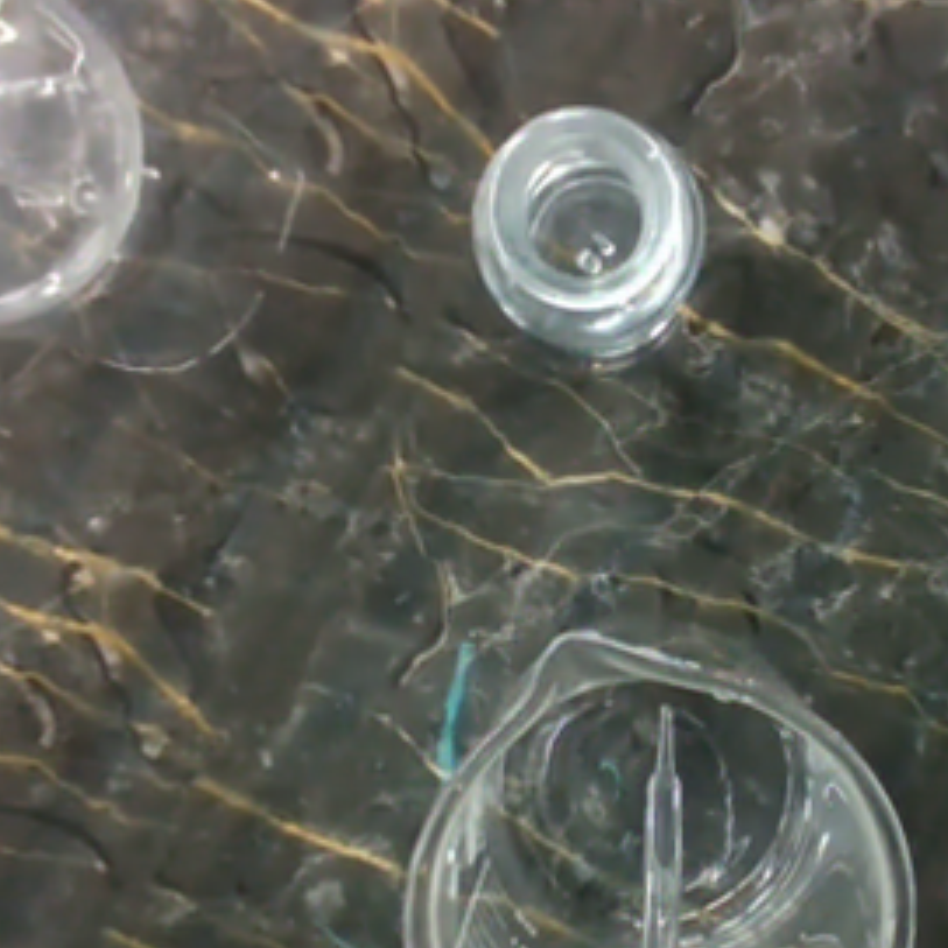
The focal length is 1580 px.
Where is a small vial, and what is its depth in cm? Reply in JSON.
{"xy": [589, 201], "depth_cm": 35.5}
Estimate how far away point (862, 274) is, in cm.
36.3
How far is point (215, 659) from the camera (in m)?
0.37
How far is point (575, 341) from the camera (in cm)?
32.0
